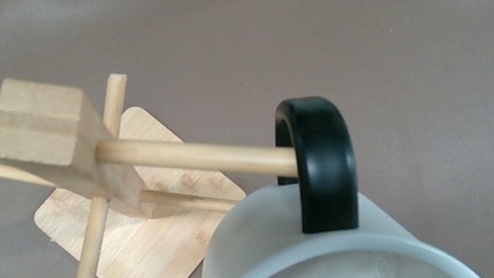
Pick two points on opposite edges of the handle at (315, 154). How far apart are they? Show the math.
Actual size ≈ 4.0 cm
Opposite edges: (311, 97), (321, 232)
Size in pixels = √((321 - 311)² + (232 - 97)²) = 135 px
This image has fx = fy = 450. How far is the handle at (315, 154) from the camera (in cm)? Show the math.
Distance from the camera = focal length · actual size / size in pixels = 450 · 4.0 / 135 = 13.3 cm
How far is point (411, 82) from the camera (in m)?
0.52
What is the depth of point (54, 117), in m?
0.14
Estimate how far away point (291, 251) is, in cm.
12.2
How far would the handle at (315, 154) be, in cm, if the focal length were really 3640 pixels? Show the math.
Distance from the camera = focal length · actual size / size in pixels = 3640 · 4.0 / 135 = 107.9 cm
